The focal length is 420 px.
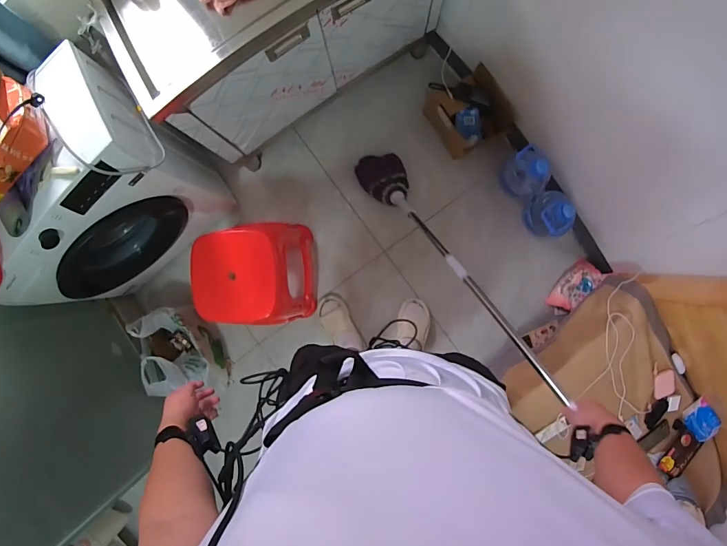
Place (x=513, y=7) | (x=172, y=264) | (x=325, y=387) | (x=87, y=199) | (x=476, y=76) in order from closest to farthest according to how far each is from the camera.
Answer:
(x=325, y=387)
(x=87, y=199)
(x=513, y=7)
(x=476, y=76)
(x=172, y=264)

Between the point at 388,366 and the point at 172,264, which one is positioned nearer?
the point at 388,366

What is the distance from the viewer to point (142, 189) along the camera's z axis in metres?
0.897

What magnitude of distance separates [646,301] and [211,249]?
3.973 ft

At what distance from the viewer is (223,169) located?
1.421 metres

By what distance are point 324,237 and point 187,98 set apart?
2.443 feet

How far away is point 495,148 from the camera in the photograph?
4.499 ft

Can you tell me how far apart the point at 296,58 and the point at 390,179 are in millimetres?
547

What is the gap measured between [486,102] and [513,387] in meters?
0.889

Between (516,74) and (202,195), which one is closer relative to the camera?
(516,74)

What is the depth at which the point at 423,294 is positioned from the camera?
1.418 m

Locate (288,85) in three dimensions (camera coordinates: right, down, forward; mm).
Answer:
(-201, -491, 1024)

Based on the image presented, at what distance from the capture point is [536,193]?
129.3cm

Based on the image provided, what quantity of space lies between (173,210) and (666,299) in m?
1.361

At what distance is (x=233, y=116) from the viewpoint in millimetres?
987

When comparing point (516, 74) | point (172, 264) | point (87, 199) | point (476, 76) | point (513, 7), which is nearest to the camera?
point (87, 199)

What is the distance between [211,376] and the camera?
1.315 m

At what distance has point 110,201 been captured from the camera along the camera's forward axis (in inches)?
32.66

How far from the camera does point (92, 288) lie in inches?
41.27

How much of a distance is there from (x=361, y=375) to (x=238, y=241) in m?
0.712

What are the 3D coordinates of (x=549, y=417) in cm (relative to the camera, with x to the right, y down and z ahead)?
(51.6, 41.2, 105.4)

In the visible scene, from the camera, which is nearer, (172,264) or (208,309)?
(208,309)

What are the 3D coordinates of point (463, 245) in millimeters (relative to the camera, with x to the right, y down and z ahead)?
(349, -94, 1439)
